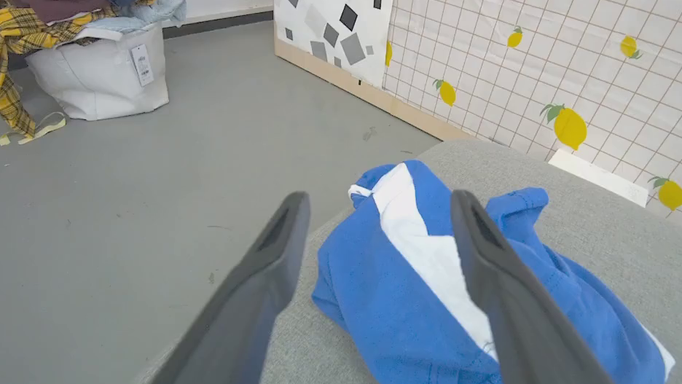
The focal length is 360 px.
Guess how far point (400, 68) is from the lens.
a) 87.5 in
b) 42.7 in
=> b) 42.7 in
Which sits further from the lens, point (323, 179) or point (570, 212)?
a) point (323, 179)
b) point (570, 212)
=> a) point (323, 179)
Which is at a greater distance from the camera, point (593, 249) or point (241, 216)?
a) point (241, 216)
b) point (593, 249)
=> a) point (241, 216)
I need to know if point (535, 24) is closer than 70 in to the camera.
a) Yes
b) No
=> a) Yes
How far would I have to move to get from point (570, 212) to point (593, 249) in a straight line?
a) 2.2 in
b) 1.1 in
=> a) 2.2 in
